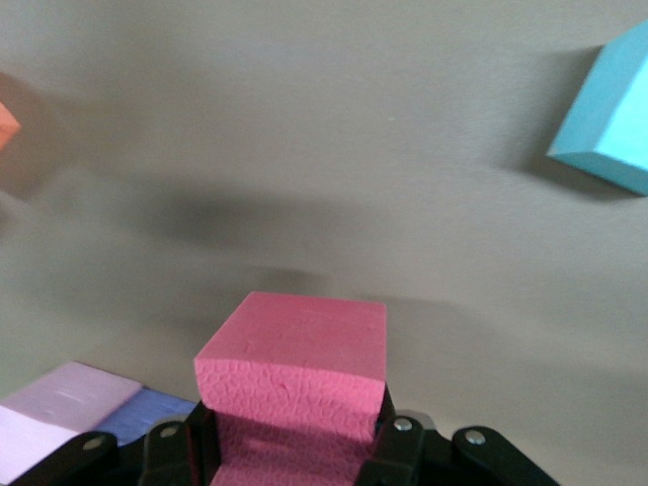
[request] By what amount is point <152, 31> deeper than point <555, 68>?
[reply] 3.6 centimetres
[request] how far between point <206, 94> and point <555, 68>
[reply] 20.1 centimetres
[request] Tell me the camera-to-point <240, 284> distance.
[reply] 26.3 centimetres
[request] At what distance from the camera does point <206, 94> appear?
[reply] 24.4 centimetres
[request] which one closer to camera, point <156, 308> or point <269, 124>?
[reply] point <269, 124>
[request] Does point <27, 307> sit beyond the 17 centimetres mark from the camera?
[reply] yes
